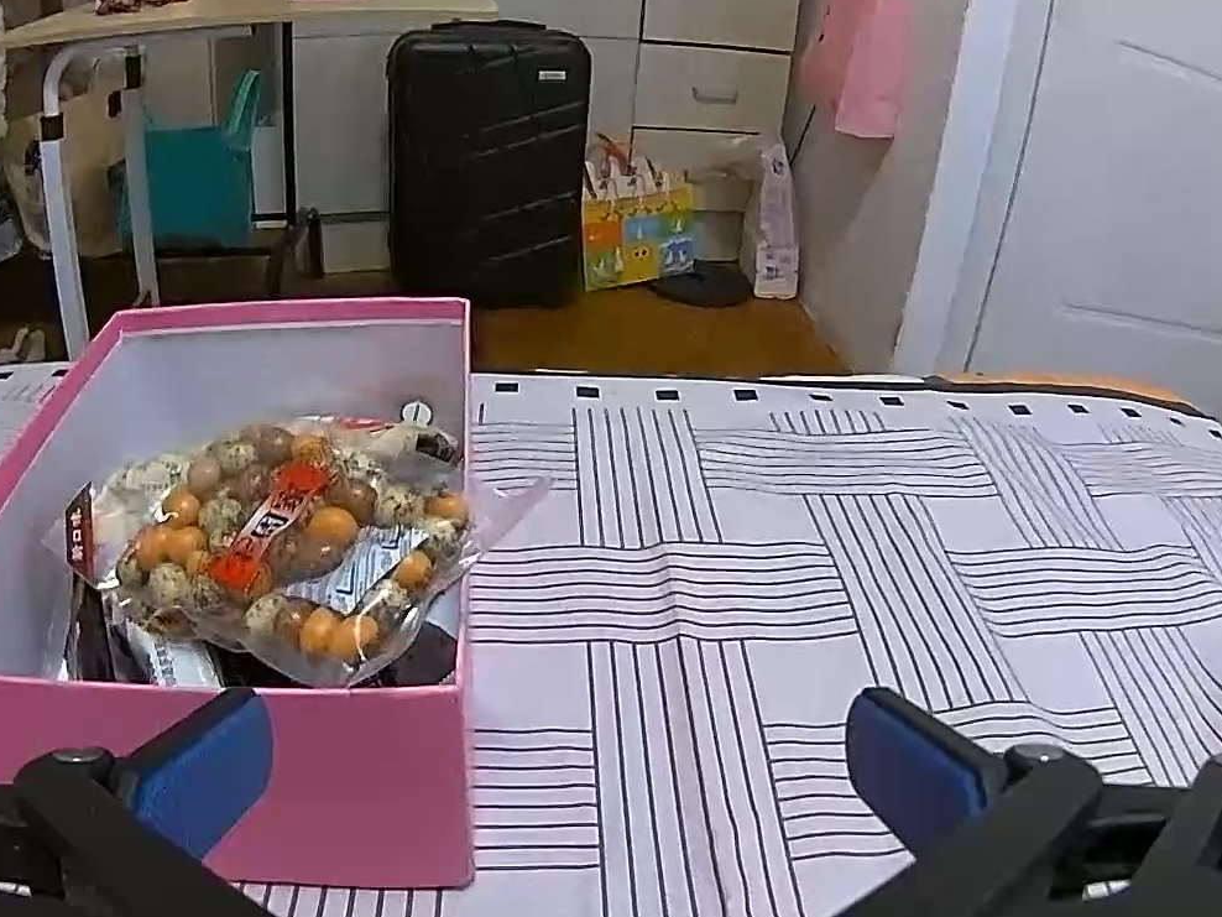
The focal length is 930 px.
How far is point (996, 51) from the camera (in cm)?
118.3
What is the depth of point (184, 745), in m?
0.111
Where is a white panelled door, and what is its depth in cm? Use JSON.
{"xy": [1195, 128], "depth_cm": 122.3}
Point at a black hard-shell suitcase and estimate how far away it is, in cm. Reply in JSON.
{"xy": [490, 165], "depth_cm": 158.3}
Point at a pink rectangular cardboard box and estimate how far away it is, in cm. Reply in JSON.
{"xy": [370, 791], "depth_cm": 27.7}
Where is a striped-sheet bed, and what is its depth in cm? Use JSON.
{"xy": [910, 561], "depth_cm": 48.5}
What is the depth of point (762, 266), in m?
1.890
